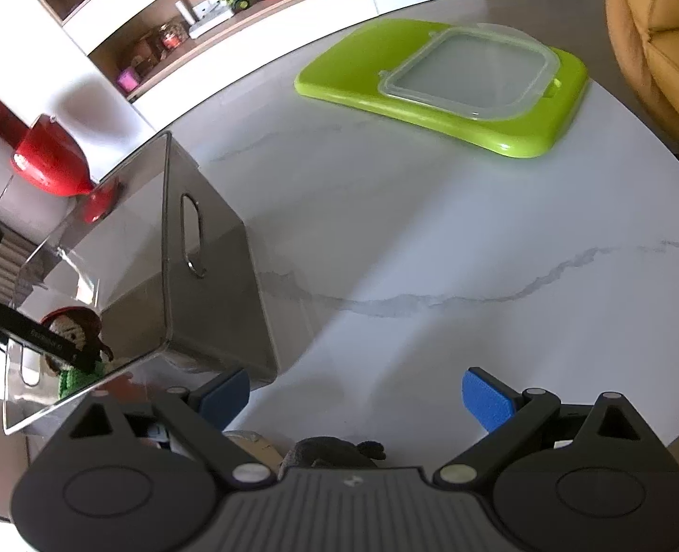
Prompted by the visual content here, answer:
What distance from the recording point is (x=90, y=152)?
130.6 centimetres

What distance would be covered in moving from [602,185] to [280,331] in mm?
350

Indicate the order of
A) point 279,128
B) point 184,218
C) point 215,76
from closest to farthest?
1. point 184,218
2. point 279,128
3. point 215,76

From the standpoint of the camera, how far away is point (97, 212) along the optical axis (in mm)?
327

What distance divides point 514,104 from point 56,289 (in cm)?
63.1

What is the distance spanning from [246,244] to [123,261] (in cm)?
18.6

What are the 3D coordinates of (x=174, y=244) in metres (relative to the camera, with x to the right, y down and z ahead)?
(-0.112, -0.022, 0.220)

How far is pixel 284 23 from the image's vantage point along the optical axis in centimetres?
116.4

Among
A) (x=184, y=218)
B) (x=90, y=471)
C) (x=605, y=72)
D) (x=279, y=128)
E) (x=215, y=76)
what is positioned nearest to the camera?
(x=90, y=471)

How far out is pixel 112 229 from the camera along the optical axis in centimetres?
35.6

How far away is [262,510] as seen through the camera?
47 mm

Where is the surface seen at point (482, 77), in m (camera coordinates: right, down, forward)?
(0.172, -0.249, 0.362)

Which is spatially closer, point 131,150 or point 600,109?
point 600,109

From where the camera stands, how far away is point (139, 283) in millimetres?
436

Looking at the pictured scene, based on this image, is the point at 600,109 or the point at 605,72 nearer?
the point at 600,109

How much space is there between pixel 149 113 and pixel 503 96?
1.504 meters

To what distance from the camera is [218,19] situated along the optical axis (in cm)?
116.1

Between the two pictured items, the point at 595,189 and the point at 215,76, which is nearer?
the point at 595,189

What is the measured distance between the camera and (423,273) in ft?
0.997

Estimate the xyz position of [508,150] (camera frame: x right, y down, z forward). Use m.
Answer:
(0.167, -0.128, 0.309)

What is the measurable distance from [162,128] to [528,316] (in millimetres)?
1648

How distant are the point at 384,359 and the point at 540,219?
0.627ft

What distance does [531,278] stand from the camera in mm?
270
